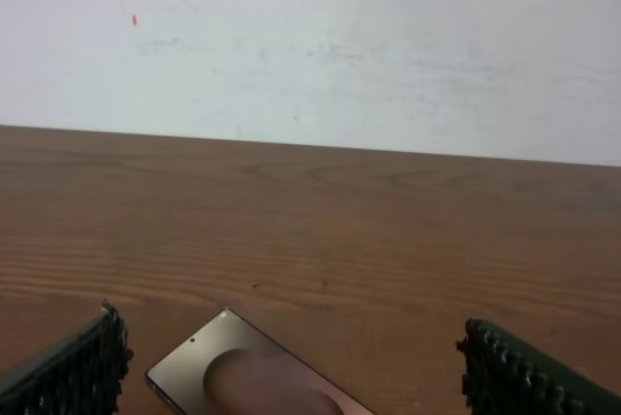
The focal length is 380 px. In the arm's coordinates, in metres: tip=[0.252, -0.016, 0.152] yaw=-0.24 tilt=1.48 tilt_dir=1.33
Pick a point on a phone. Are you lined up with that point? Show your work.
Phone: at (230, 373)
Going straight down, the gripper lands: below the image
Error right in the image ≈ -0.037 m
Error up in the image ≈ 0.095 m
Image right, in the arm's axes = (cos(yaw), sin(yaw)) = (cos(-0.24), sin(-0.24)) = (0.971, -0.238)
Image up, in the arm's axes = (-sin(yaw), cos(yaw)) = (0.238, 0.971)
Move = error right × image right + error up × image up = -0.037 × (0.971, -0.238) + 0.095 × (0.238, 0.971) = (-0.013, 0.101) m
New position = tip + move = (0.252, -0.016) + (-0.013, 0.101) = (0.239, 0.085) m
Length of the move = √((-0.013)² + 0.101²) = 0.102 m
Lined up (within 0.02 m)? 0.102 ≥ 0.02, so no
